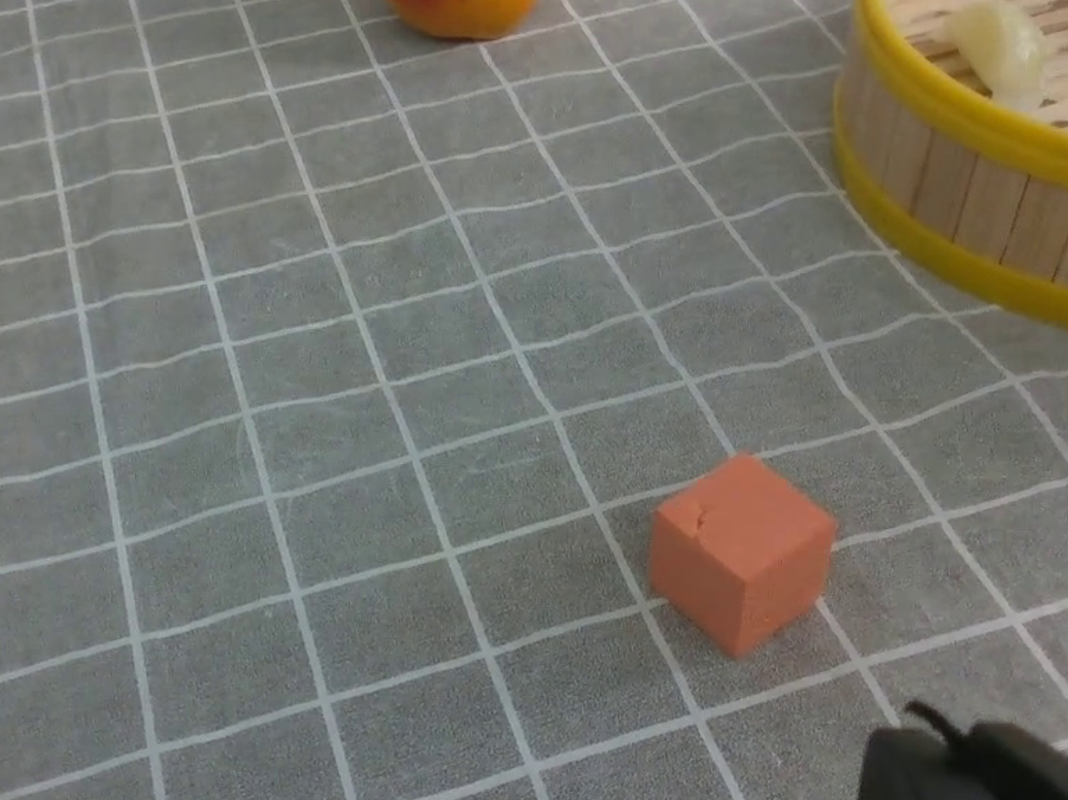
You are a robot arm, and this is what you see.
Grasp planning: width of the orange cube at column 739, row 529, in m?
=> The orange cube at column 739, row 529: about 0.051 m.
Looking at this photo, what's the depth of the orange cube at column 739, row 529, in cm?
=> About 34.0 cm from the camera.
